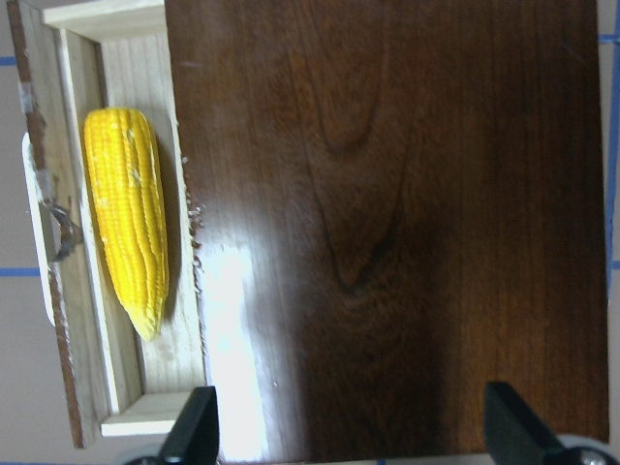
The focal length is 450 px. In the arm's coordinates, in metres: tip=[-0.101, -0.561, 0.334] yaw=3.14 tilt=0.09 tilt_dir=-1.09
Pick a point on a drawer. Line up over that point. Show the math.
Drawer: at (89, 57)
Where the gripper would land: (341, 314)
Offset right in the picture ≈ -0.201 m
Offset up in the picture ≈ 0.199 m
Picture right, in the arm's axes = (cos(yaw), sin(yaw)) = (cos(3.14), sin(3.14)) = (-1.000, 0.002)
Picture up, in the arm's axes = (-sin(yaw), cos(yaw)) = (-0.002, -1.000)
Move = offset right × picture right + offset up × picture up = -0.201 × (-1.000, 0.002) + 0.199 × (-0.002, -1.000) = (0.201, -0.199) m
Goal = tip + move = (-0.101, -0.561) + (0.201, -0.199) = (0.100, -0.760) m
Length of the move = √(0.201² + (-0.199)²) = 0.283 m
Already lined up (within 0.02 m)? 0.283 ≥ 0.02, so no
